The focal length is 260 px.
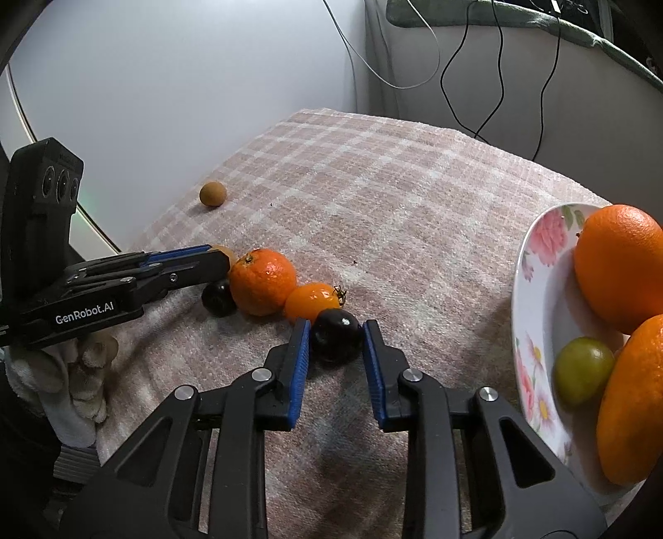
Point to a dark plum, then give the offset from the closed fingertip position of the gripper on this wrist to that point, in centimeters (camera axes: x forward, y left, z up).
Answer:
(337, 340), offset (-2.1, -0.1, 0.2)

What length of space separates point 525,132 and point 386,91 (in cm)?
33.3

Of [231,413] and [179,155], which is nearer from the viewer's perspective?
[231,413]

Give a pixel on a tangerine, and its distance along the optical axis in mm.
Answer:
(262, 281), 129 mm

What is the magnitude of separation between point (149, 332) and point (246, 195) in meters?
0.152

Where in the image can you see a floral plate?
(535, 290)

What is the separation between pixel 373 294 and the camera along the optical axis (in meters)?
0.141

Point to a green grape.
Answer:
(584, 370)

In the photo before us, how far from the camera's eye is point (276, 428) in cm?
6.4

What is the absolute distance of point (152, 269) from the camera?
0.364 ft

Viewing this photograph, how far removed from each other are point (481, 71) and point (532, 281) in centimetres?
45.5

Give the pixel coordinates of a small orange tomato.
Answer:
[312, 301]

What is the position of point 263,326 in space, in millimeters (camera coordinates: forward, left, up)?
(139, 39, -37)

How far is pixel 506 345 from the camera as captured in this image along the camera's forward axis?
0.341 ft

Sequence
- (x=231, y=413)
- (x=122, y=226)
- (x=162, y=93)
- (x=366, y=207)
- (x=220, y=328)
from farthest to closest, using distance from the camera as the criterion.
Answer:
(x=122, y=226)
(x=162, y=93)
(x=366, y=207)
(x=220, y=328)
(x=231, y=413)

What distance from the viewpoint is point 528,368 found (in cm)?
7.0

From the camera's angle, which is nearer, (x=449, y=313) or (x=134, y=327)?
(x=449, y=313)

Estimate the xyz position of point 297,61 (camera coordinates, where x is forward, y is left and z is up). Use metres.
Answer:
(0.325, 0.058, 0.334)

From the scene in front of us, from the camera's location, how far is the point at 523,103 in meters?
0.301

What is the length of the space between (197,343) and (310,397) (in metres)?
0.082

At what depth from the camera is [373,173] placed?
0.209 metres

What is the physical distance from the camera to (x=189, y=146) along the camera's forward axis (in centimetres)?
27.6
